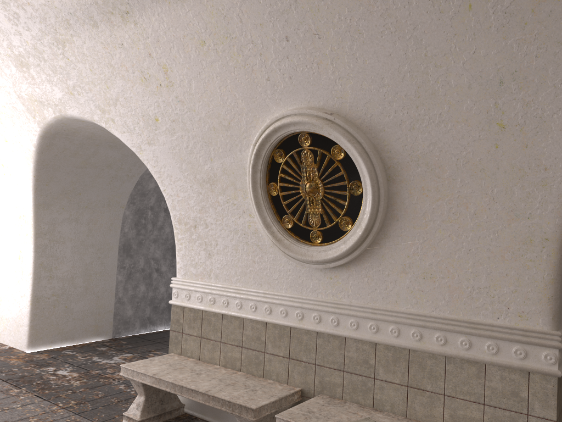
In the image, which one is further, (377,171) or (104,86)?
(104,86)

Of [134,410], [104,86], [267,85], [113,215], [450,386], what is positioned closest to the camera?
[450,386]

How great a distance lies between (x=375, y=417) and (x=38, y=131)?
4773 mm

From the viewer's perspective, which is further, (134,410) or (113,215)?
(113,215)

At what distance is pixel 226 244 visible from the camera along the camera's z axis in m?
4.39

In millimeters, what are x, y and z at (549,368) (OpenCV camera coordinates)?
(1591, 931, 2883)

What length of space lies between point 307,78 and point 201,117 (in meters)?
1.14

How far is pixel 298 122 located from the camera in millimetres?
3522

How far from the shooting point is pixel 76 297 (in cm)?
689

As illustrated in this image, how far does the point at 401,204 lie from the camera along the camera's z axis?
3.38m

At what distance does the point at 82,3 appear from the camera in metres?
3.95

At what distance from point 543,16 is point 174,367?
3.73 meters

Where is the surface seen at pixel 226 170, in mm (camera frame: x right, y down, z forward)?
(-470, -355, 4229)

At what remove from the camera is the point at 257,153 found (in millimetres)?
3856

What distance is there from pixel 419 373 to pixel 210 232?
7.15 ft

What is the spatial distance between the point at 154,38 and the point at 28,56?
176 centimetres

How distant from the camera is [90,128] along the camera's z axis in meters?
5.73

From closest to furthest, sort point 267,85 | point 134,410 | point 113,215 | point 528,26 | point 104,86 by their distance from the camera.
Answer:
point 528,26 < point 267,85 < point 134,410 < point 104,86 < point 113,215

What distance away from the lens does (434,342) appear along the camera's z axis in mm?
3286

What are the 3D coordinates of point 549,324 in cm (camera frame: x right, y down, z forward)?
(160, 68, 291)

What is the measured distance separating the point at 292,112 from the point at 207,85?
841 mm

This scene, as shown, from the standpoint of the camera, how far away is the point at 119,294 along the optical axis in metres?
7.48

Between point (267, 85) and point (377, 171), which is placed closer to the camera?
point (377, 171)
